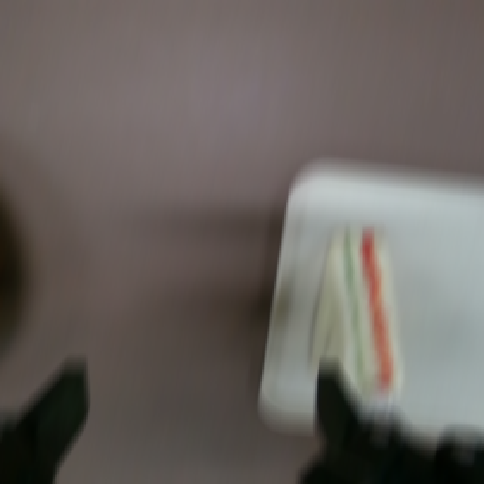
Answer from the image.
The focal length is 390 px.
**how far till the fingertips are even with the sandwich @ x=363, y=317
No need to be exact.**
160 millimeters.

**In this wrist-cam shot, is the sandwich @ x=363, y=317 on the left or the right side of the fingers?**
Right.

